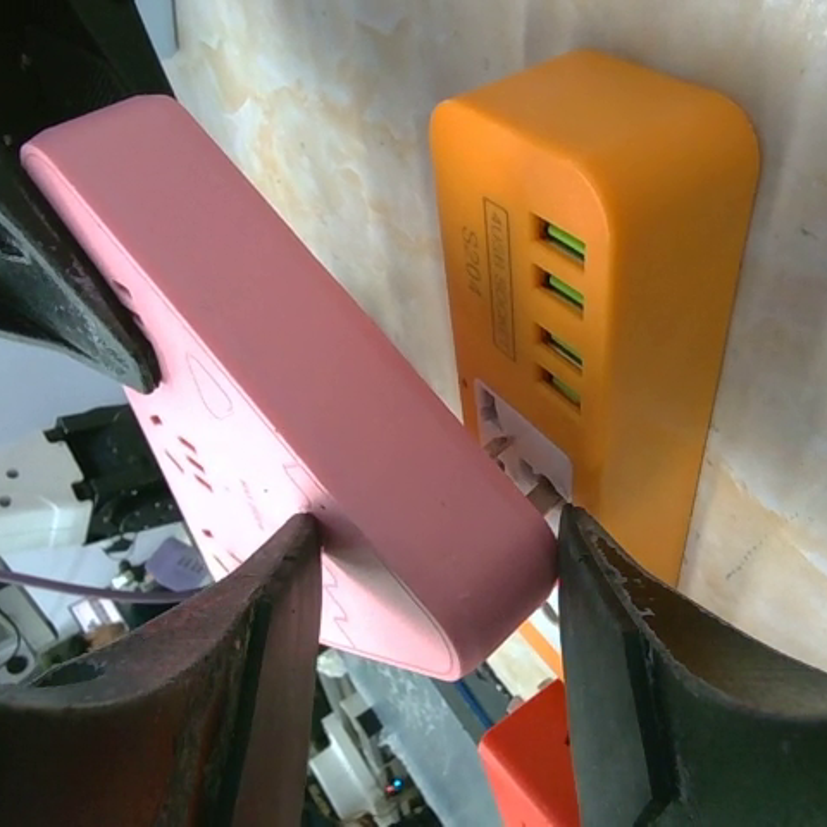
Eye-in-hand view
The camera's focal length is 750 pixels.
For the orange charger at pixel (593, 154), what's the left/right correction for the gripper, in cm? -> 2.2cm right
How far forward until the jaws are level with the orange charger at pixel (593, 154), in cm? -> approx. 1.6cm
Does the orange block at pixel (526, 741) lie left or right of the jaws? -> right
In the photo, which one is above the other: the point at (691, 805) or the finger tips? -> the finger tips
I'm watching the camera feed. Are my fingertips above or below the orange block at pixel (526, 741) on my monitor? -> above
